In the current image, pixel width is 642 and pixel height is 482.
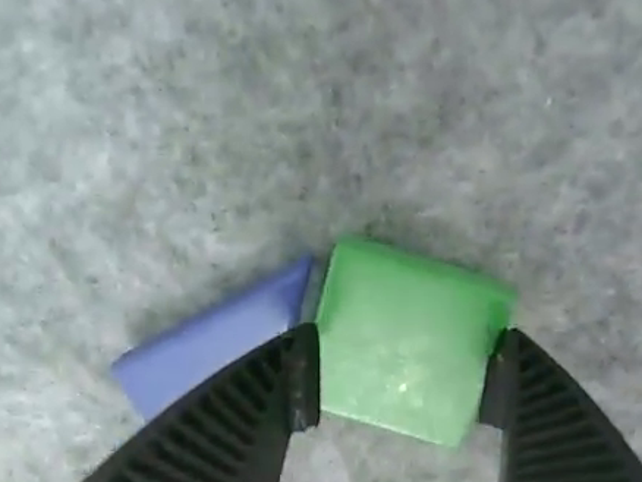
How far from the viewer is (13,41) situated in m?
0.131

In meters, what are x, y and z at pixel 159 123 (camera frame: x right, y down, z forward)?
(-0.032, -0.023, 0.132)

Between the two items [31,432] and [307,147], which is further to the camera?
[31,432]

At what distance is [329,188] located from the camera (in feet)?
0.429

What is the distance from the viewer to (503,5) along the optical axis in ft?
0.377

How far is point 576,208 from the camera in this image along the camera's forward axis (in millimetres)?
124

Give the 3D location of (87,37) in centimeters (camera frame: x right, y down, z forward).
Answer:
(-4.4, -3.9, 12.9)

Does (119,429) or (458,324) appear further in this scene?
(119,429)

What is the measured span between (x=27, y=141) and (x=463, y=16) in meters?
0.090

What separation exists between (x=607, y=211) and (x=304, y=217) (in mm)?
58

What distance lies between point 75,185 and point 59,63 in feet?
0.080

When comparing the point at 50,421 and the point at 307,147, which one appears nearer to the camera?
the point at 307,147

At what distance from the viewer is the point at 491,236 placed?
5.07 inches

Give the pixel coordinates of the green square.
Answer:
(408, 336)

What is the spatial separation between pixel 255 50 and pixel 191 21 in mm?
13

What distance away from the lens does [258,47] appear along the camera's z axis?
0.124 meters

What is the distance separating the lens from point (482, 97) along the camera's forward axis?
121 mm

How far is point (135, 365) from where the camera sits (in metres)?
0.144
